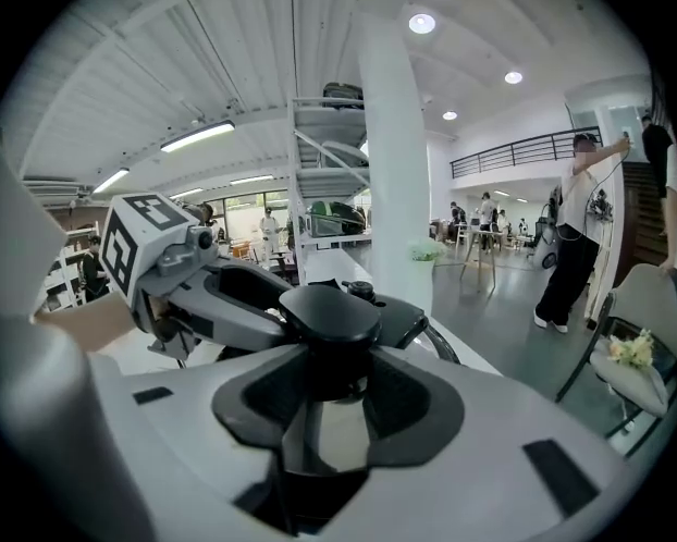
Measure the white pillar seen at (396, 159) to the spot at (360, 156), straight line. Answer in mm. Digits only.
Answer:
421
The spot at (360, 156) — depth, in mm? Digits only.
Answer:
977
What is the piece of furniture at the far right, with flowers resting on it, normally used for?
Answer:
It is a chair, which is normally used for sitting on.
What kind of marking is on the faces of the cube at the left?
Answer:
The cube has black and white square patterns that look like fiducial markers.
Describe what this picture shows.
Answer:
A fisheye view over a grey and black gripper shows a bright, white-walled workspace with a pillar, shelving, a chair with flowers on it, and several people in the background.
